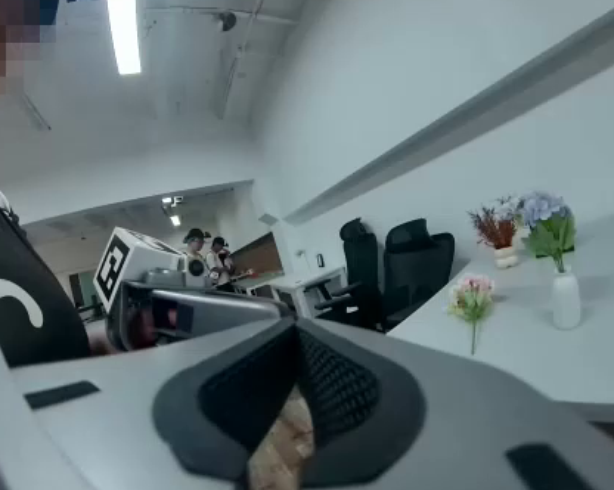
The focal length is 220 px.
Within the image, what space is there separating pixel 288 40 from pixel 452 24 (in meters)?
1.67

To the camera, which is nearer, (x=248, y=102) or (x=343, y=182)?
(x=343, y=182)

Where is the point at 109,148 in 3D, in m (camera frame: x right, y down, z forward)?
(-2.415, -1.096, 2.005)

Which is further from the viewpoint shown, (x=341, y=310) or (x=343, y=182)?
(x=343, y=182)

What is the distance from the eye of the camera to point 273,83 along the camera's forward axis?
2.12 meters

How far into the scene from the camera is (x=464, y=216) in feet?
3.69

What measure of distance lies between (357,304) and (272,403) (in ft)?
5.03

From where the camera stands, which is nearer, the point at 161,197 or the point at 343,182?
the point at 343,182

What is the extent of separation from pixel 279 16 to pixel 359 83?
3.681ft

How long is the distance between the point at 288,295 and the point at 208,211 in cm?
332.7

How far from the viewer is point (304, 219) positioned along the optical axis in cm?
272.9

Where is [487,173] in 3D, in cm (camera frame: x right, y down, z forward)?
(95.1, -34.3, 94.2)

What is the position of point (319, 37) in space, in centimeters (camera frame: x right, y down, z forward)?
(11.2, -167.7, 135.4)

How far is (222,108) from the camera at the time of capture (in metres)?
2.55

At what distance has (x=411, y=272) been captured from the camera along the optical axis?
127.0cm

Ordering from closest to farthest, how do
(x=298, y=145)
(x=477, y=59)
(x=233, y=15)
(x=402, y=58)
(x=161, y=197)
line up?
(x=477, y=59) → (x=402, y=58) → (x=233, y=15) → (x=298, y=145) → (x=161, y=197)

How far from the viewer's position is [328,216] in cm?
230.3

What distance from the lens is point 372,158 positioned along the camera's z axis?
1.40m

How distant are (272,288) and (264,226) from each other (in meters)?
1.15

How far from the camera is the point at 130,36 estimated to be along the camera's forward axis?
0.90 m

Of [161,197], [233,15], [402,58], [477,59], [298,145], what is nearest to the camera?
[477,59]

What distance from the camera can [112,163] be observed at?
202.9cm

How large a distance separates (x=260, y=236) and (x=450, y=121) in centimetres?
324.4
